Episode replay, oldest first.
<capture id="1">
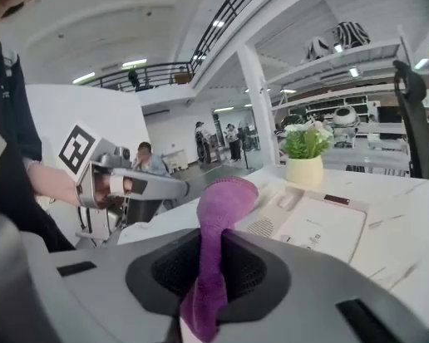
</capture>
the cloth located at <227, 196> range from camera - 11.0 centimetres.
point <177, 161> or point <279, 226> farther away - Point <177, 161>.
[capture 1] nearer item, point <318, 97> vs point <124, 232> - Point <124, 232>.
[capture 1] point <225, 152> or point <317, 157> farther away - Point <225, 152>.
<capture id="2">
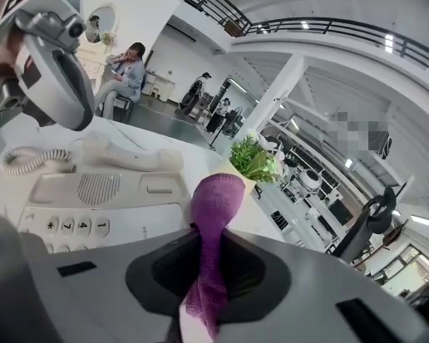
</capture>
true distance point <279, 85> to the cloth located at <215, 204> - 220.0 centimetres.
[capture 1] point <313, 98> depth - 117.6 centimetres.
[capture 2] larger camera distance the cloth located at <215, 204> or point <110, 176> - Point <110, 176>.
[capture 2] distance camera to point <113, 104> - 116.2 centimetres.
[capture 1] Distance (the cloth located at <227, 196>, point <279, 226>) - 11.6 centimetres.
